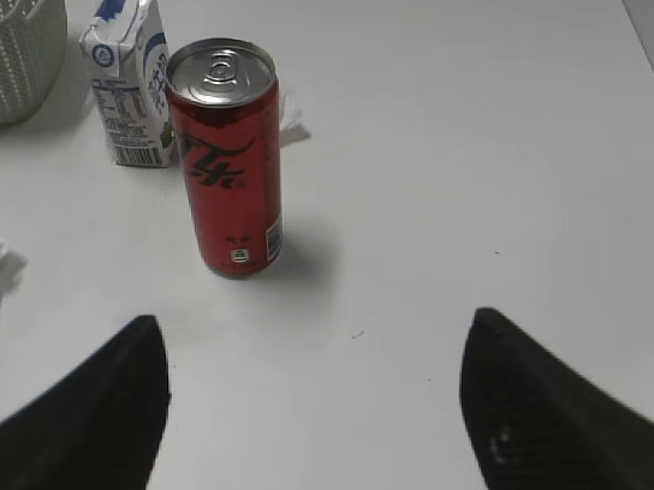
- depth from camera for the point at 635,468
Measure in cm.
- Around 6.9 centimetres.
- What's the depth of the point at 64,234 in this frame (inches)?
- Around 15.8 inches.
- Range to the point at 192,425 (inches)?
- Around 12.9 inches.
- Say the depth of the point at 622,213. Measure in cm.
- Around 43.7 centimetres.
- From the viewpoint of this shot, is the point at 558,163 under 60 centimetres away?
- Yes.
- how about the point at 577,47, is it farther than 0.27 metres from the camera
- Yes.
